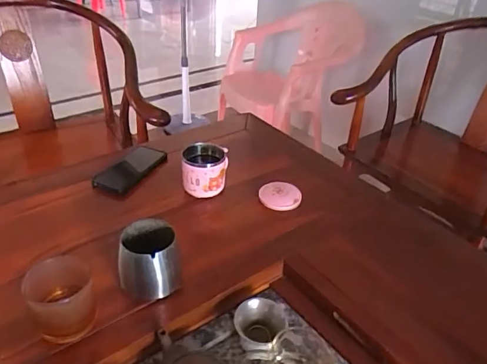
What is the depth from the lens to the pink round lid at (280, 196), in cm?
80.2
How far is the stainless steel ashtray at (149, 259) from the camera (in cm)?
60.8
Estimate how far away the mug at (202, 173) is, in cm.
80.9
